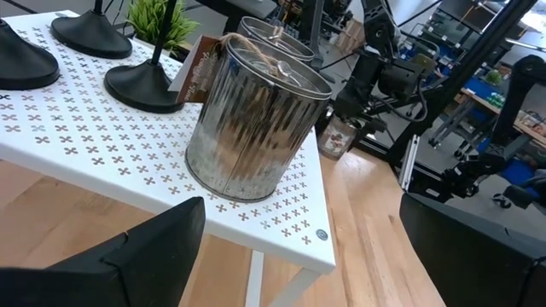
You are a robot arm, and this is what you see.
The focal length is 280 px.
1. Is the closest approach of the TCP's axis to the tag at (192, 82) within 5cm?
No.
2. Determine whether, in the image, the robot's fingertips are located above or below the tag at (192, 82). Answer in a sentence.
In the image, the robot's fingertips are below the tag at (192, 82).
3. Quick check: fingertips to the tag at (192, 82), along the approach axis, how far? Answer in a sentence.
Moving straight along its axis, the tool tip reaches the level of the tag at (192, 82) after 0.097m.
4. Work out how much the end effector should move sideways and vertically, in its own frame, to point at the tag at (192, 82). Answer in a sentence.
The alignment correction needed for the tag at (192, 82) in the gripper's own frame is 0.067m left and 0.039m up.
